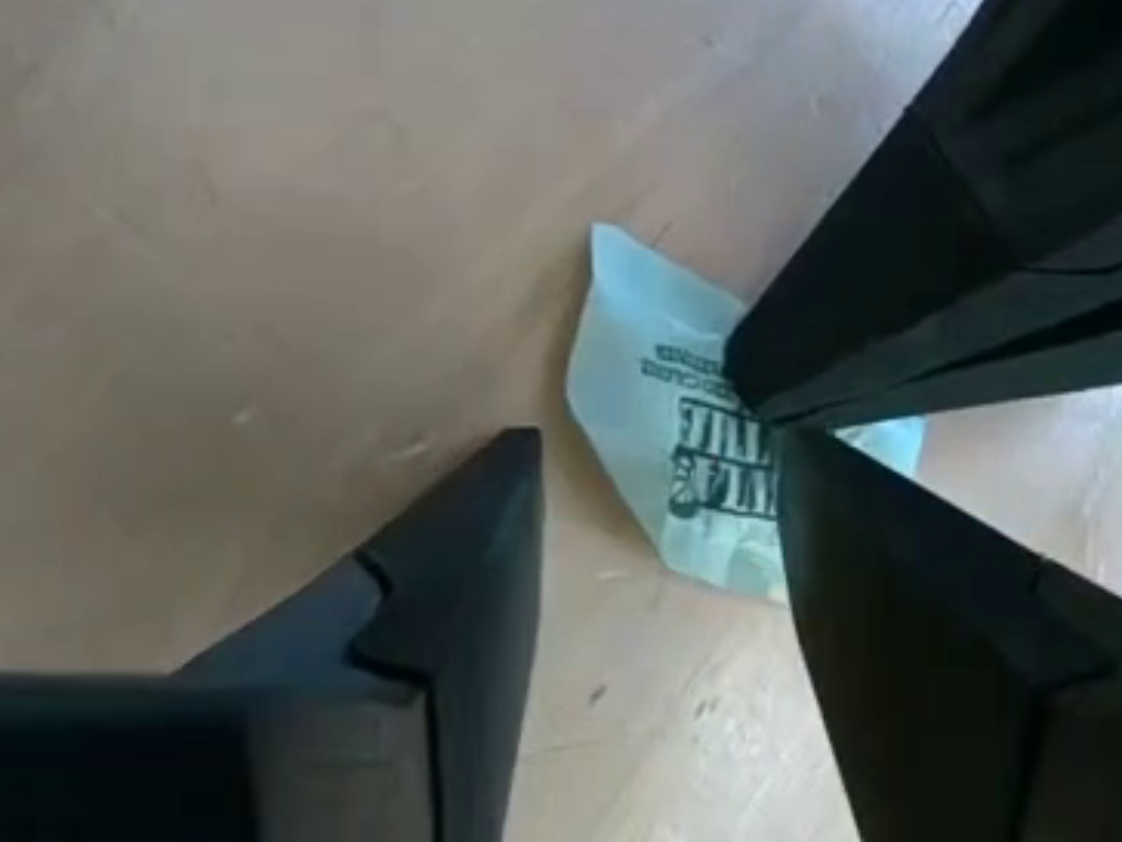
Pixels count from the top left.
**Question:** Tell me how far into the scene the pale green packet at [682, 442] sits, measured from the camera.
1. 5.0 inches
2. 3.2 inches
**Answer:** 1

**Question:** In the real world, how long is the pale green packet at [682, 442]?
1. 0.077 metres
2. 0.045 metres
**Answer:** 2

